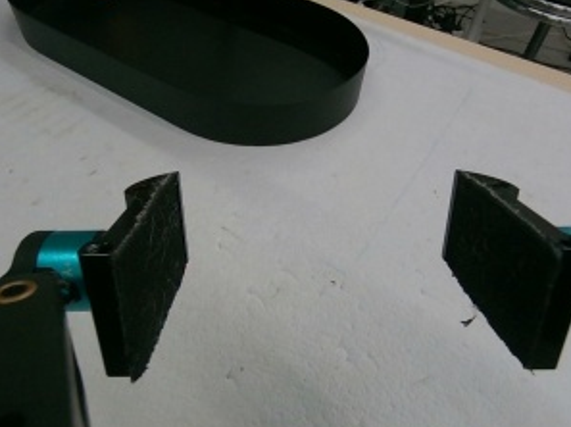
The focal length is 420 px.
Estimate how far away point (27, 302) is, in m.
0.065
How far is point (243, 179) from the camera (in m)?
0.235
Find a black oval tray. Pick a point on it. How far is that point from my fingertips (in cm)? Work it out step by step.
Where the fingertips would meet: at (315, 246), depth: about 11.2 cm
Black oval tray: at (241, 64), depth: about 31.6 cm
Forward = object depth - fingertip depth = 31.6 - 11.2 = 20.4 cm
Right of the fingertips: about -4.0 cm
Down from the fingertips: about -12.6 cm
Total distance = sqrt(forward^2 + right^2 + down^2) = sqrt(20.4^2 + (-4.0)^2 + (-12.6)^2) = 24.3 cm
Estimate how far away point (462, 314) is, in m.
0.186
